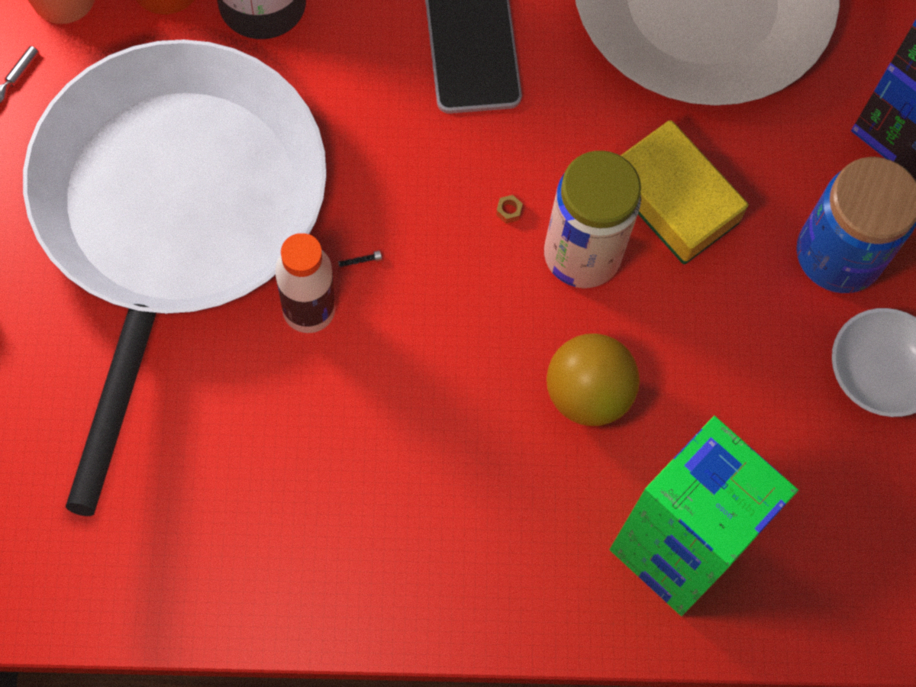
Which object has the greater depth, the pan at 167,196 or the box at 700,515? Use a full sentence.
Answer:
Depth comparison of the pan at 167,196 and the box at 700,515: the farther is the pan.
Is the separation between the bolt at 362,259 and the camera under 1 m? Write 1 for yes and 0 for no.
Answer:
0
I'm checking: the sponge at 683,193 further than 0.57 m from the camera? Write 1 for yes and 0 for no.
Answer:
1
